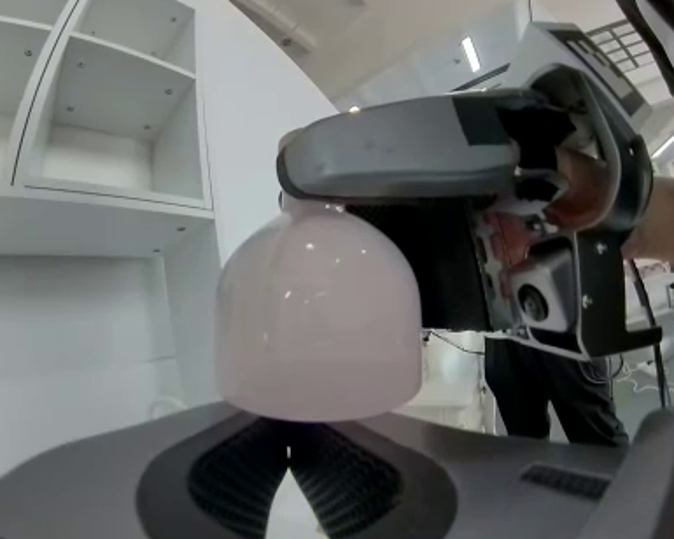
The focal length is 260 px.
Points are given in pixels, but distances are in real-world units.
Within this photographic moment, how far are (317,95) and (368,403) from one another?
2054mm

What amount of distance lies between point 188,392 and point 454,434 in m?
0.57

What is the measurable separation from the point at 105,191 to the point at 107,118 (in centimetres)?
35.6

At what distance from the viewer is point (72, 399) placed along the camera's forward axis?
12.01 inches

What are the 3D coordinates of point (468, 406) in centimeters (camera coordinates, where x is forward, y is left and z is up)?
(71.3, -39.4, -39.5)

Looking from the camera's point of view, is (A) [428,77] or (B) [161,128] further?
(A) [428,77]

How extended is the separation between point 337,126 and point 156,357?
597 mm

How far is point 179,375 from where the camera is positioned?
491mm

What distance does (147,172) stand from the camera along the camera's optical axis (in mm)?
519

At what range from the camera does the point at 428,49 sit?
3848mm

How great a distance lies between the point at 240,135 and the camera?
2.849ft

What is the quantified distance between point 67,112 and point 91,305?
42.9 centimetres

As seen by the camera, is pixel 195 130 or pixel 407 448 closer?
pixel 407 448

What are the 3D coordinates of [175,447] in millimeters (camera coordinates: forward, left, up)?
(56, 42, -50)

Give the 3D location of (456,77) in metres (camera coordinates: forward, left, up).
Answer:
(3.954, -2.218, 3.279)

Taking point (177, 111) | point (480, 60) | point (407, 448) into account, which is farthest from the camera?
point (480, 60)

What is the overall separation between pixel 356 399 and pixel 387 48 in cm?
568.8

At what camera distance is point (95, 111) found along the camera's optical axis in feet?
1.19

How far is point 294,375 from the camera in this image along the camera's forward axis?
3.08 inches

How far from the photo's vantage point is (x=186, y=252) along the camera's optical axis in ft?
1.46

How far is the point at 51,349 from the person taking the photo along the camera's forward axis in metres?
0.29

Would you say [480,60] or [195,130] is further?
[480,60]

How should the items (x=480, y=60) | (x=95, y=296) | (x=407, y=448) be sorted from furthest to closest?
(x=480, y=60), (x=95, y=296), (x=407, y=448)
